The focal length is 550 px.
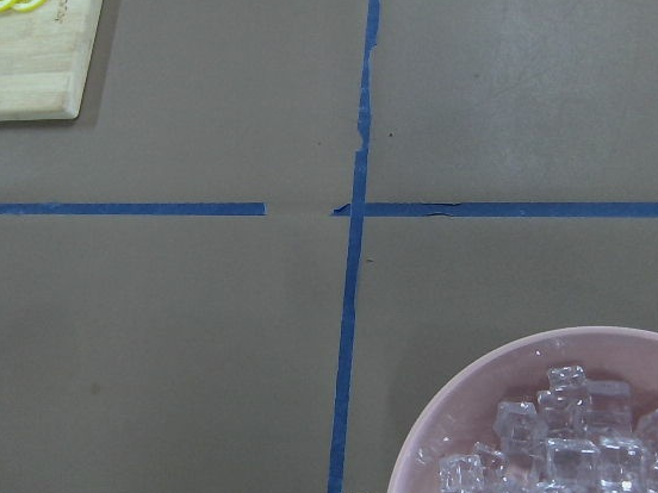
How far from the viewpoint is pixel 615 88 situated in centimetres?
37.7

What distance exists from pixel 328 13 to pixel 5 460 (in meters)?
0.436

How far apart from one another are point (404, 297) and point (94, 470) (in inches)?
10.34

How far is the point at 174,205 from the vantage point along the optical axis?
17.52 inches

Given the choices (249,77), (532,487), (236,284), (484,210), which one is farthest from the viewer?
(249,77)

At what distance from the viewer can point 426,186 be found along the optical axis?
1.296 feet

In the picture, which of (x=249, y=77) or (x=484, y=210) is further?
(x=249, y=77)

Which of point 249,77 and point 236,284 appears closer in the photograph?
point 236,284

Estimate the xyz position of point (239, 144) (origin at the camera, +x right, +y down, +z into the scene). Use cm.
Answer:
(-7.2, -8.1, 44.3)

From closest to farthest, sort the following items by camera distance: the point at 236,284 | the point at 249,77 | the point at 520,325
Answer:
the point at 520,325 < the point at 236,284 < the point at 249,77

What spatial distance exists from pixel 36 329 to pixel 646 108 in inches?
19.13

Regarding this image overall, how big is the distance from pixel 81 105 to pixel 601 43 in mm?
425

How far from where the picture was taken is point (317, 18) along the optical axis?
0.453m

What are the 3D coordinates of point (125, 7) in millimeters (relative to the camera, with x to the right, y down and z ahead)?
(-185, -218, 510)

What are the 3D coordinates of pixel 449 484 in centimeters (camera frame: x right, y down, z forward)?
(6.7, 13.2, 30.2)

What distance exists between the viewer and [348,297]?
0.390m

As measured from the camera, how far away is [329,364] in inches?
15.02

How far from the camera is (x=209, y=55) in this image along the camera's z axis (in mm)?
472

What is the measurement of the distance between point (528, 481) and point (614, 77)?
0.898 feet

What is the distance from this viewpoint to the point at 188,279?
42.6 centimetres

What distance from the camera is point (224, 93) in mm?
459

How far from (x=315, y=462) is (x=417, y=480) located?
10.1cm
